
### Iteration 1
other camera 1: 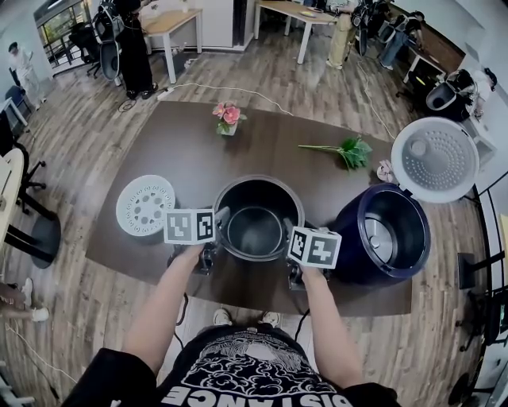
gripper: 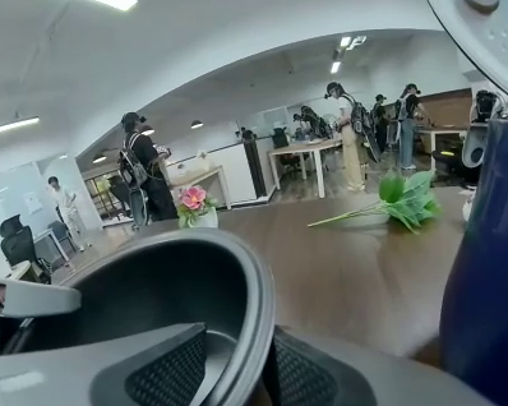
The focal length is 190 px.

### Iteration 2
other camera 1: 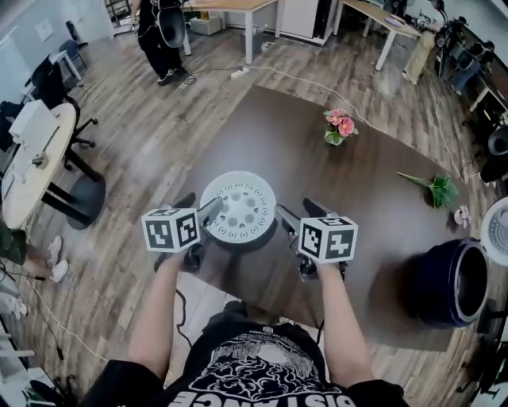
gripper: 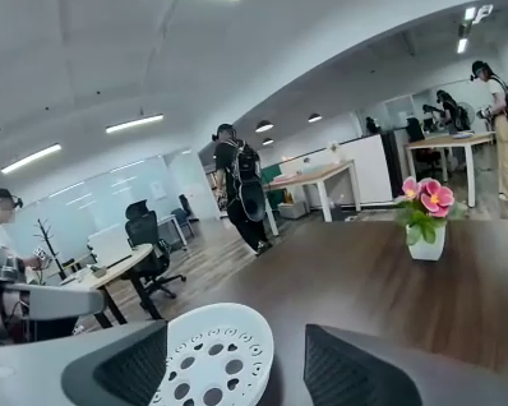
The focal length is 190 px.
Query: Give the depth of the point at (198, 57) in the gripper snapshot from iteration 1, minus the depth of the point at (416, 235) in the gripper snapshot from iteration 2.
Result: 7 feet

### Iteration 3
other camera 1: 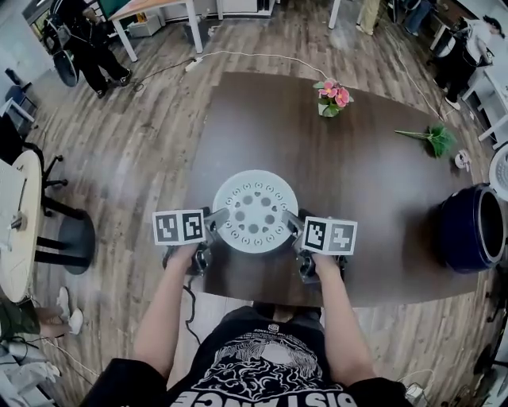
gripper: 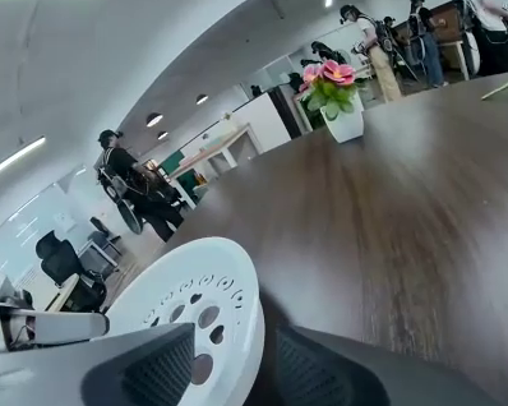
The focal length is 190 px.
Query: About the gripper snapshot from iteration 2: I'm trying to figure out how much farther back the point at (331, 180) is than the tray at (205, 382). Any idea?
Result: 8 feet
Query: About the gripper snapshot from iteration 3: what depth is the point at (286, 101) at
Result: 8 feet
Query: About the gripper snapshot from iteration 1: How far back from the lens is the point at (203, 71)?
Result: 8 feet
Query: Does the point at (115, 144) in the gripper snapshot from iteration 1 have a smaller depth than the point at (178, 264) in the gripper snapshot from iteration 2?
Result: no
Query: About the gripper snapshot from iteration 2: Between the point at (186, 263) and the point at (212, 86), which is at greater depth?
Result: the point at (212, 86)
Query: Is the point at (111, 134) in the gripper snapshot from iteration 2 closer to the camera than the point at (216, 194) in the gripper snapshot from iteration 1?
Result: no
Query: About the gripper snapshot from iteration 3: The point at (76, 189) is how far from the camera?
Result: 12 feet
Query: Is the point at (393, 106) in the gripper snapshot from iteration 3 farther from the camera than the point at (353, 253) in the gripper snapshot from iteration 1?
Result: yes
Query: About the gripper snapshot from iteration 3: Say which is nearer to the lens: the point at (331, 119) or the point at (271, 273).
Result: the point at (271, 273)
